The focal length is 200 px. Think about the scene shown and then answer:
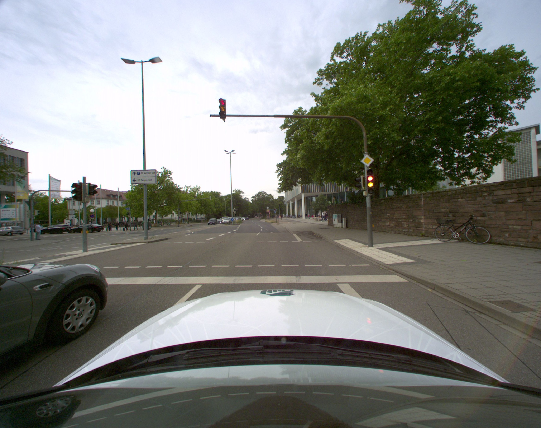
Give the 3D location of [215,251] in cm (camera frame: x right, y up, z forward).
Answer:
(-253, -164, 878)

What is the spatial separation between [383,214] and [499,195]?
647 cm

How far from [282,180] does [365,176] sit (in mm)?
11181

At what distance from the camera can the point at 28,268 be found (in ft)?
7.83

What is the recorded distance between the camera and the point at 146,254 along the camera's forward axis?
27.7 feet

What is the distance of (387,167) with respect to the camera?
15063 mm

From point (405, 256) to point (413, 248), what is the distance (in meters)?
1.49

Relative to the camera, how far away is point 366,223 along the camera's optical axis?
15773mm

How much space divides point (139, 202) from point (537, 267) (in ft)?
152

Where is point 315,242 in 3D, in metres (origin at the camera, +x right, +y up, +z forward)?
(2.36, -1.66, 11.65)

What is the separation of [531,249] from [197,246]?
40.8 ft

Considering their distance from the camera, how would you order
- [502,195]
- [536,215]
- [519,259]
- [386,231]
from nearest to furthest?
[519,259], [536,215], [502,195], [386,231]

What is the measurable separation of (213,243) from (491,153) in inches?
776

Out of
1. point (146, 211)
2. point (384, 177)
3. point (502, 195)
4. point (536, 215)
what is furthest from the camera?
point (146, 211)

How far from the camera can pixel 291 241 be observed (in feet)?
38.8

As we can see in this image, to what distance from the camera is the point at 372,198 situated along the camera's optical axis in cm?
1601

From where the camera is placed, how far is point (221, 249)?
9.23 m

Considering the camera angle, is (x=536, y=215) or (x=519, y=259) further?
(x=536, y=215)

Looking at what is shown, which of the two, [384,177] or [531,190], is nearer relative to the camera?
[531,190]

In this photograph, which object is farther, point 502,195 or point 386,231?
point 386,231

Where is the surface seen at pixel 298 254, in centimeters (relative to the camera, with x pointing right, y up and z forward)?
(92, -157, 782)

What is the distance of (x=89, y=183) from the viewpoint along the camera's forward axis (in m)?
9.44

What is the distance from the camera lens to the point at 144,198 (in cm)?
3854
